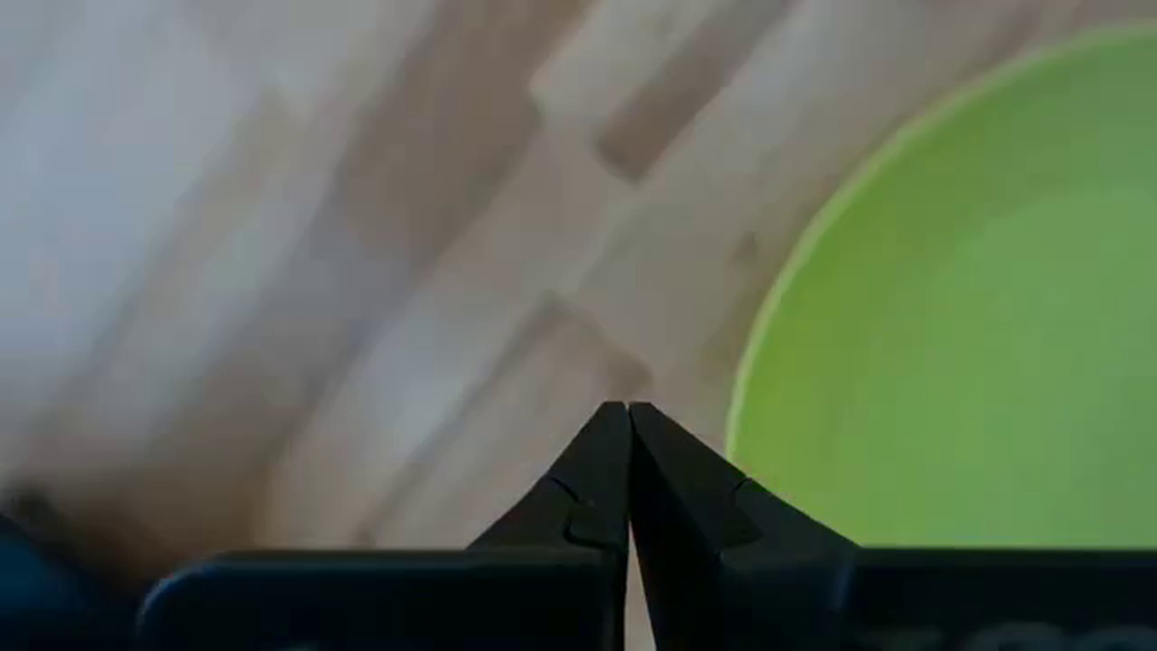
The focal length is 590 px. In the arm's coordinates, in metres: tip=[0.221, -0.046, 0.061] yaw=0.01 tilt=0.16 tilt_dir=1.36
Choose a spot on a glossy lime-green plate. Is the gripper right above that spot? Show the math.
Glossy lime-green plate: pixel (946, 404)
Where the gripper would land: (606, 340)
Error right in the picture: about 0.120 m
Error up in the picture: about -0.025 m
Picture right, in the arm's axes = (cos(yaw), sin(yaw)) = (cos(0.01), sin(0.01)) = (1.000, 0.010)
Picture up, in the arm's axes = (-sin(yaw), cos(yaw)) = (-0.010, 1.000)
Move = error right * picture right + error up * picture up = 0.120 * (1.000, 0.010) + (-0.025) * (-0.010, 1.000) = (0.120, -0.024) m
New position = tip + move = (0.221, -0.046) + (0.120, -0.024) = (0.341, -0.070) m
Distance to move = sqrt(0.120^2 + (-0.024)^2) = 0.122 m
Lined up (within 0.02 m)? 0.122 >= 0.02, so no
